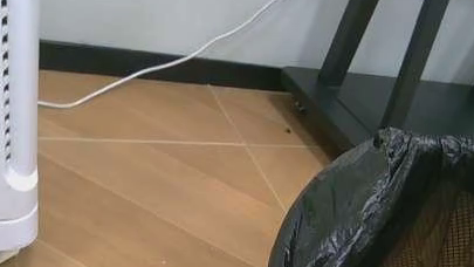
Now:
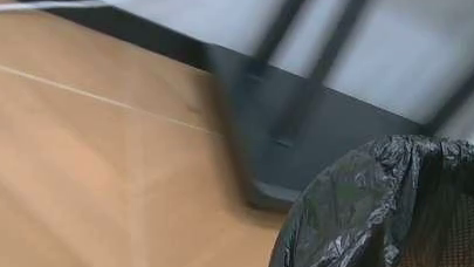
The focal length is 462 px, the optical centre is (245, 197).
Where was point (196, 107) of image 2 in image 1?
[287, 127]
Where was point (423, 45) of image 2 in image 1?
[462, 14]
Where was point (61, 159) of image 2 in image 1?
[224, 207]
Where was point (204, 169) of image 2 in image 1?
hidden
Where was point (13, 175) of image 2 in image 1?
[200, 231]
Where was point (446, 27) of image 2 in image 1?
out of view
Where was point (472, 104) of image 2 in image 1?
out of view
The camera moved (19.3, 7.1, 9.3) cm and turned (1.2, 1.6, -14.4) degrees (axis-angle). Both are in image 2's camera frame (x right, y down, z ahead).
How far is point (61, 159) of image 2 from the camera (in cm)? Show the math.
Match in image 1: (224, 207)
Lens distortion: small
Corrected for the turn = (224, 207) rotated by (-1.2, -1.6, 14.4) degrees = (208, 209)
Parallax in x = 208 − 61 = 147 px
Pixels from centre = 208 − 245 = -37 px
Depth = (focal length × move right − pixels from centre × move ahead) / parallax = (462 × 19.3 − (-37) × 9.3) / 147 = (8916.6 − (-344.1)) / 147 = 9260.7 / 147 = 63.0 cm
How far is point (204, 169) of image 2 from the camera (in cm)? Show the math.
Match in image 1: hidden, so can't triangulate
Depth by eye ≈ 76.9 cm
